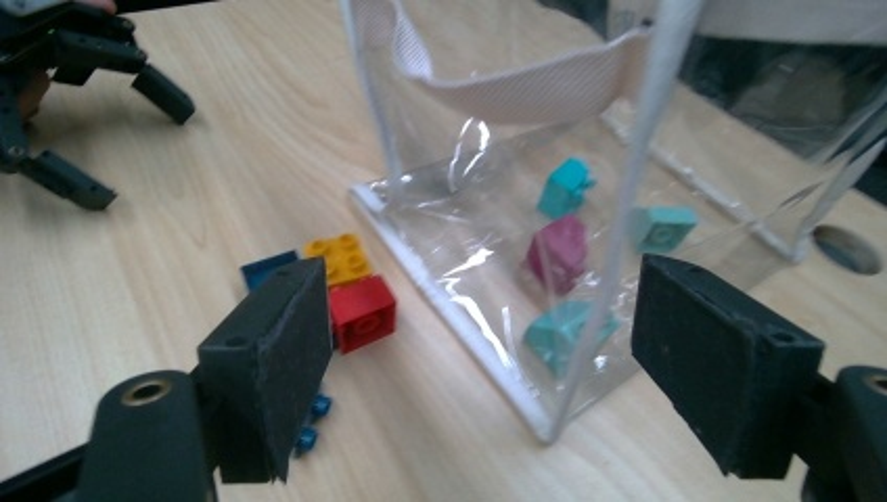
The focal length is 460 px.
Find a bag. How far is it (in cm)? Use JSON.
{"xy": [578, 162], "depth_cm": 31.3}
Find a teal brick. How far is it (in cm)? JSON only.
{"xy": [553, 335], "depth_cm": 23.3}
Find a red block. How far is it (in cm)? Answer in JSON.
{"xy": [360, 300], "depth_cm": 22.4}
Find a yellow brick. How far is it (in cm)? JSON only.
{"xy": [339, 249], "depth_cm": 25.6}
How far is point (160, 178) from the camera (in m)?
0.302
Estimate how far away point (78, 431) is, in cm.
20.0
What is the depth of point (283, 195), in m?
0.305
